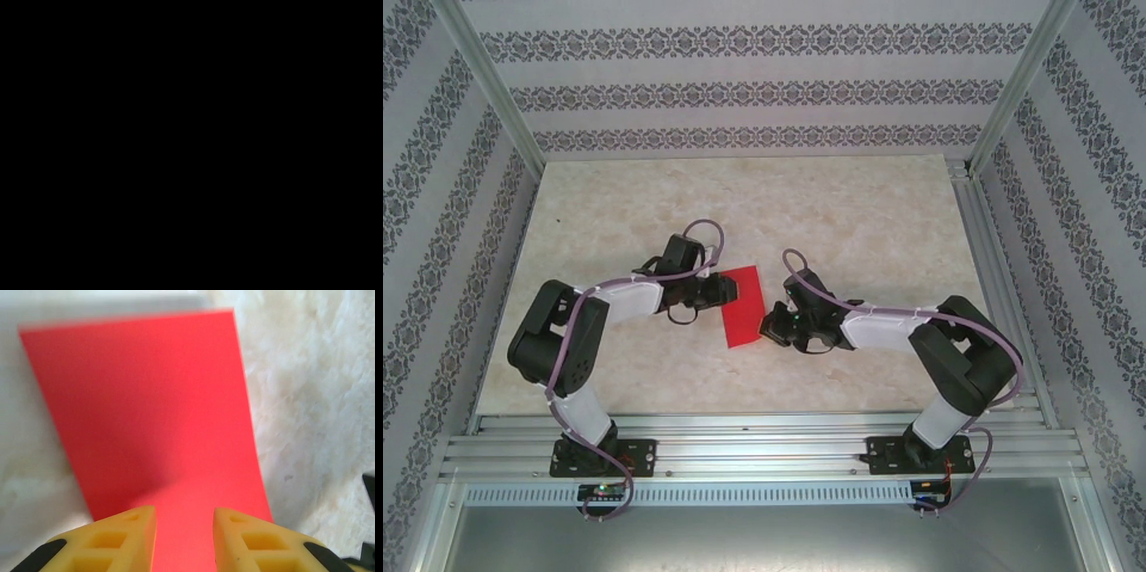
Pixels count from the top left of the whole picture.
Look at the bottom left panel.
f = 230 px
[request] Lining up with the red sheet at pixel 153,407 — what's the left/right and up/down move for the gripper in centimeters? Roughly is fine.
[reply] About 2 cm to the left and 3 cm up.
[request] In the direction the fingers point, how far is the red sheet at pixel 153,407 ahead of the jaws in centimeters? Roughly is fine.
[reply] Approx. 3 cm.
